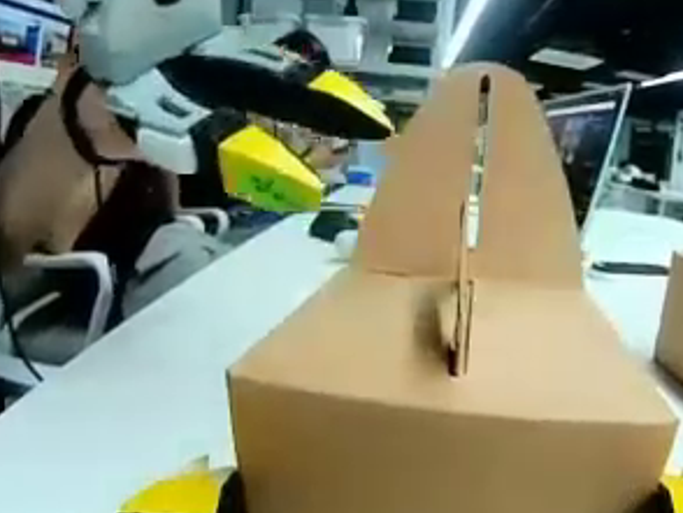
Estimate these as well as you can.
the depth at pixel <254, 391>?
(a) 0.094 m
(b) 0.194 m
(a) 0.094 m
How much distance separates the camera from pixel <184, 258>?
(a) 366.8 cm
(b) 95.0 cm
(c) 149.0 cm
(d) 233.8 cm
(b) 95.0 cm
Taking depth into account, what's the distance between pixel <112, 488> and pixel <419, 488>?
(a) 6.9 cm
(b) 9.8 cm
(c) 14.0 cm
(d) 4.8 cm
(c) 14.0 cm
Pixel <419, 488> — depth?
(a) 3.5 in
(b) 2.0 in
(a) 3.5 in
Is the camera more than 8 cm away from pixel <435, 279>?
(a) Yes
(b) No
(a) Yes
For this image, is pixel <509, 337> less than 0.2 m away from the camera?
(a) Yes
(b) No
(a) Yes
